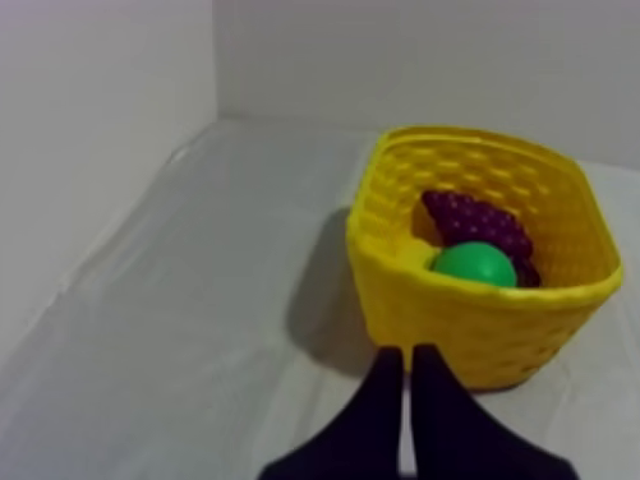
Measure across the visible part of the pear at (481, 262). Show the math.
Physical size: about 6.2 cm
Endpoints: (439, 253), (514, 269)
Size in the image = sqrt((514 - 439)^2 + (269 - 253)^2) = 77 px
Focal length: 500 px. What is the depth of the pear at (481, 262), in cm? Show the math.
Depth = focal length * physical size / size in the image = 500 * 6.2 / 77 = 40.3 cm
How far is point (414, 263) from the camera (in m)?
0.454
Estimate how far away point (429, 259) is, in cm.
45.9
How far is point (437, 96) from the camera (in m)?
0.658
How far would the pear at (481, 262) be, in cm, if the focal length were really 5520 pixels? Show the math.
Depth = focal length * physical size / size in the image = 5520 * 6.2 / 77 = 444.5 cm
